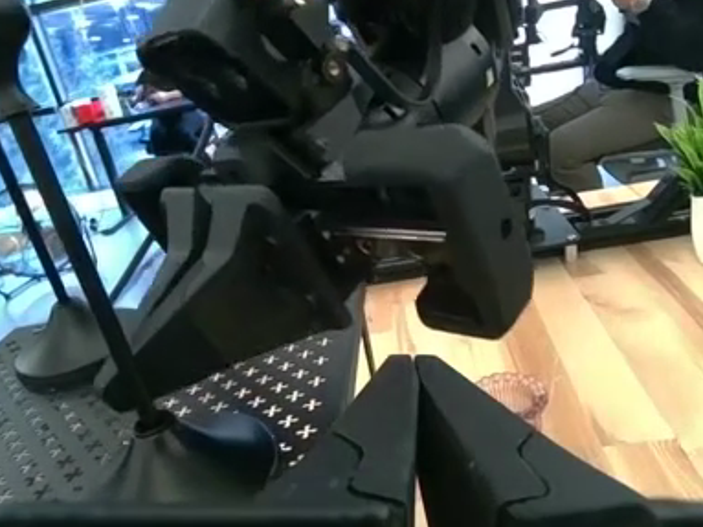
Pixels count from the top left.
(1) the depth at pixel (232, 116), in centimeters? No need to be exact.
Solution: It's 21 centimeters away.
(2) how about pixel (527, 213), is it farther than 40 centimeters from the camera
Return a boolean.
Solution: True
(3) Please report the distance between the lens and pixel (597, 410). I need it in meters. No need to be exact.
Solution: 0.41 meters.
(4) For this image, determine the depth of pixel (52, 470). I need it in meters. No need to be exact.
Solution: 0.23 meters, roughly.
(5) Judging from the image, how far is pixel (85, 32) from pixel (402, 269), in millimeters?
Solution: About 4281 millimeters, straight-line.
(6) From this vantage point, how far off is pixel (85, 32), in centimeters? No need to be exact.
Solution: It's 417 centimeters away.
